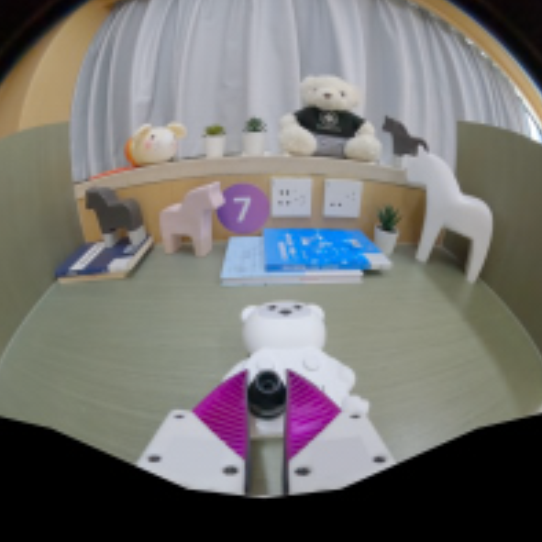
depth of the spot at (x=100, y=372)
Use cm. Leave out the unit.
22.0
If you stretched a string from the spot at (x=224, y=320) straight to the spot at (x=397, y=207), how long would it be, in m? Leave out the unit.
0.486
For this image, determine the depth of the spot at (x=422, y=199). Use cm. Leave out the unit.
51.3
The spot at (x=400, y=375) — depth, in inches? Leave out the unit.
9.1
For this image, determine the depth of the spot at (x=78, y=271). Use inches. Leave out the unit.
15.2
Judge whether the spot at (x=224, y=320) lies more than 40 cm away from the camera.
No
